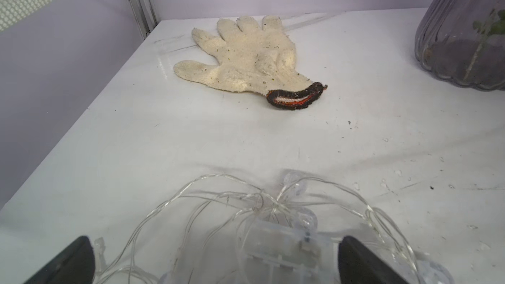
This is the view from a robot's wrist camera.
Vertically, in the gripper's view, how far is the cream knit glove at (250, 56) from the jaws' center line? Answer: up: 0.6 cm
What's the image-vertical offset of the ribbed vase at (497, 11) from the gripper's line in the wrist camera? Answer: up: 6.8 cm
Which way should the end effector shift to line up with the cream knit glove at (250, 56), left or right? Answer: right
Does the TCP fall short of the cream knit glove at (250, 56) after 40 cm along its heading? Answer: no
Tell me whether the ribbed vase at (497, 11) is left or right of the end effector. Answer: right
